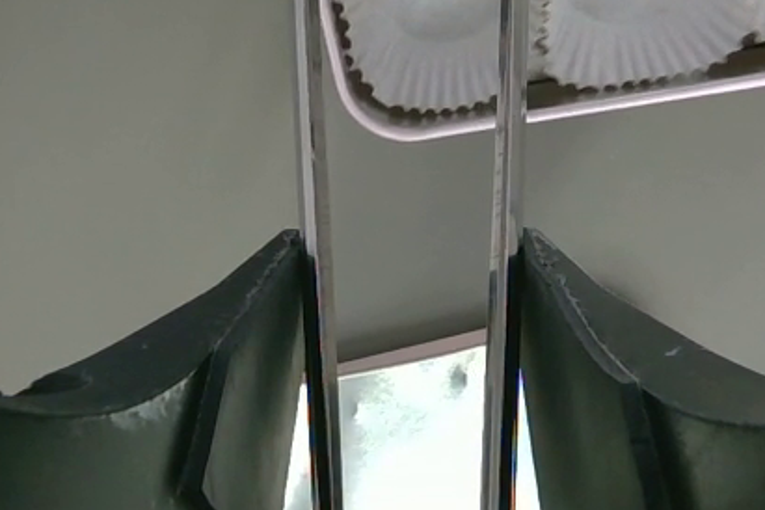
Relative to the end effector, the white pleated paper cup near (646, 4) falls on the right.
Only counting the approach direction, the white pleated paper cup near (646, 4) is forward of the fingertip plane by 10.2 centimetres.
